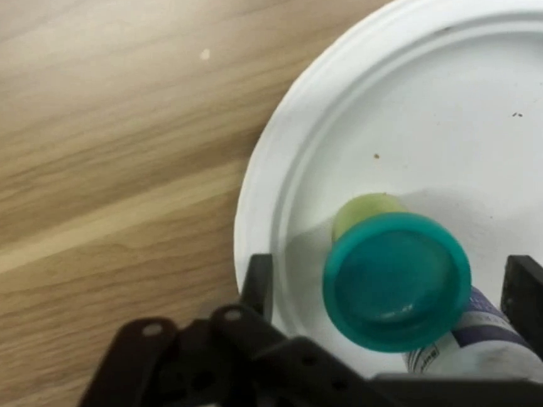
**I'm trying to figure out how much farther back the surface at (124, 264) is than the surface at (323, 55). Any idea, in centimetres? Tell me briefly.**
Roughly 4.8cm.

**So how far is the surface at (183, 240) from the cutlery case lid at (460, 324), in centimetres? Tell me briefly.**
I don't see the cutlery case lid anywhere in the frame.

